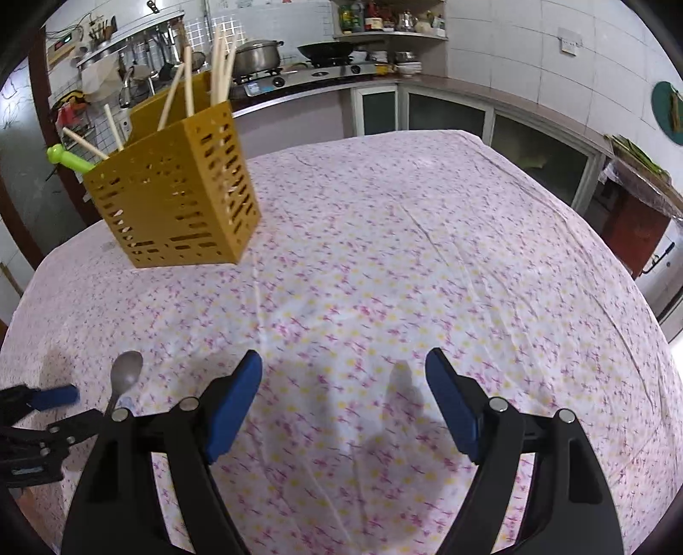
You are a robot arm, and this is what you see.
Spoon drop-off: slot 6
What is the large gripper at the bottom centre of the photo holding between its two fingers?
Nothing
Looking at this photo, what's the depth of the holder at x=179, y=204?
17.6 cm
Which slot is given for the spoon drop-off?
Slot 6
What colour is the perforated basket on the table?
Mustard yellow
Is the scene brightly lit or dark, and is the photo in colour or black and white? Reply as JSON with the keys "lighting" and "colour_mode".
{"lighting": "bright", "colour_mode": "colour"}
